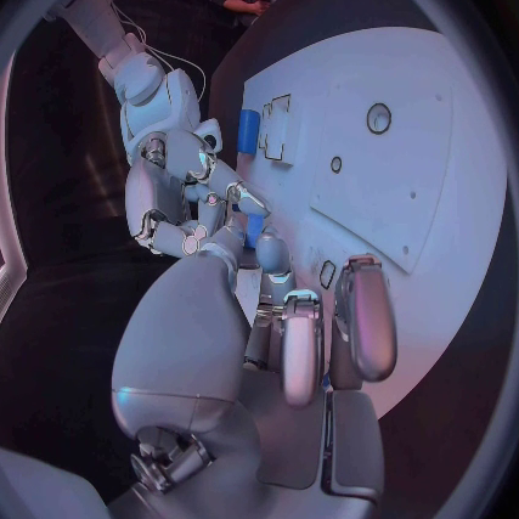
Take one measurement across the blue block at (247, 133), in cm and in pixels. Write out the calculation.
Physical span: about 6.0 cm
Edges: (246, 154), (250, 110)
Span in pixels = sqrt((250 - 246)^2 + (154 - 110)^2) = 44 px
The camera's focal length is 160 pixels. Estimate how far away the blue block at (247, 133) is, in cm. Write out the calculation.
Depth = focal length * physical span / span in pixels = 160 * 6.0 / 44 = 21.8 cm
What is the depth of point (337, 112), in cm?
10.9
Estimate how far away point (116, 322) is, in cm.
63.9
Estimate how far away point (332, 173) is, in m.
0.128
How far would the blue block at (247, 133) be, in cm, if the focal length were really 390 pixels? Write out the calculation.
Depth = focal length * physical span / span in pixels = 390 * 6.0 / 44 = 53.2 cm
